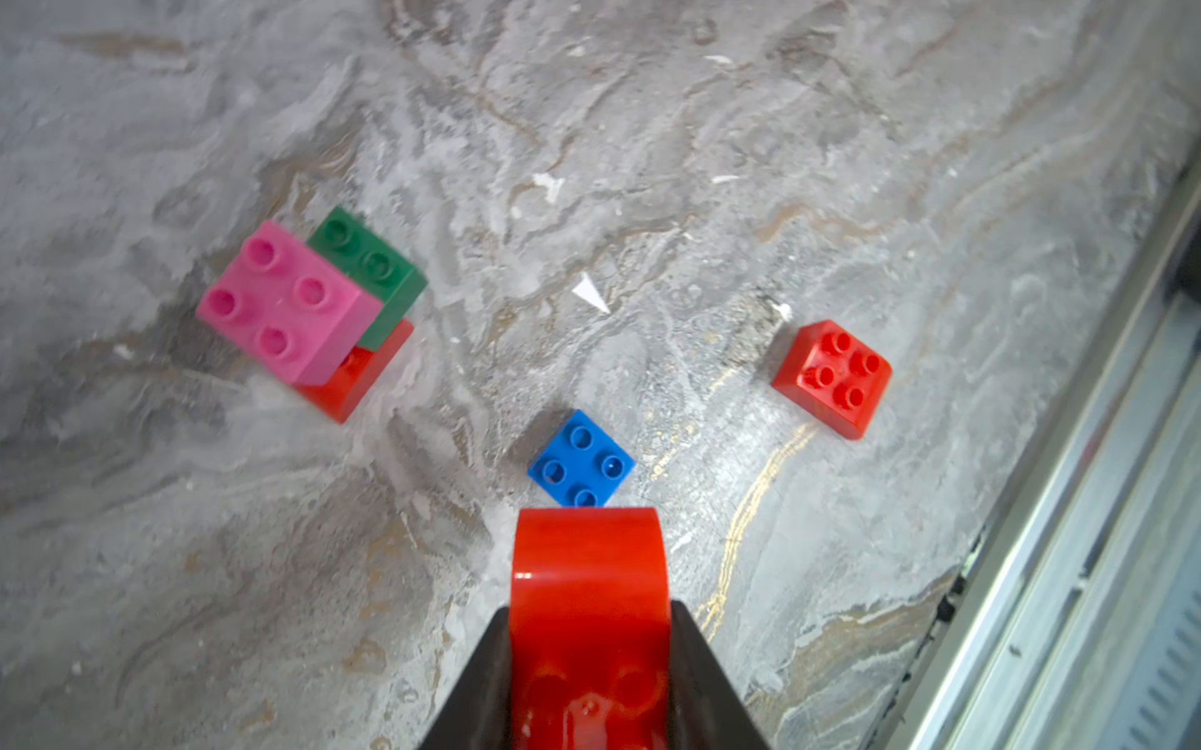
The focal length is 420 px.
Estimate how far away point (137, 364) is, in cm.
16.0
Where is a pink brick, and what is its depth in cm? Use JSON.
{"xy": [285, 305], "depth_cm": 11.6}
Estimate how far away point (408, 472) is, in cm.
17.2
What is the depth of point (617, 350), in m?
0.19
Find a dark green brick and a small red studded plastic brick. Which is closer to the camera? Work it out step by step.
Dark green brick: pixel (360, 259), depth ~ 13.7 cm
Small red studded plastic brick: pixel (832, 376), depth ~ 18.1 cm
Compare the depths: 13.7 < 18.1
Closer: dark green brick
